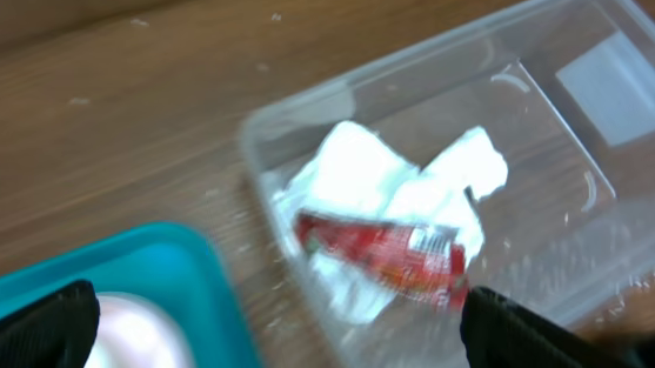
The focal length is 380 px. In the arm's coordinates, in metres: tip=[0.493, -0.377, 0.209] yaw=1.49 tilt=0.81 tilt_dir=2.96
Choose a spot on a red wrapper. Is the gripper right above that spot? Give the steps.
Red wrapper: at (381, 253)
Going straight down, the gripper lands at: (249, 302)
Offset right in the image ≈ 0.094 m
Offset up in the image ≈ 0.035 m
Image right, in the arm's axes = (cos(yaw), sin(yaw)) = (cos(1.49), sin(1.49)) = (0.081, 0.997)
Image up, in the arm's axes = (-sin(yaw), cos(yaw)) = (-0.997, 0.081)
Move = offset right × image right + offset up × image up = 0.094 × (0.081, 0.997) + 0.035 × (-0.997, 0.081) = (-0.027, 0.097) m
New position = tip + move = (0.493, -0.377) + (-0.027, 0.097) = (0.466, -0.280) m
Length of the move = √((-0.027)² + 0.097²) = 0.101 m
Lined up (within 0.02 m)? 0.101 ≥ 0.02, so no
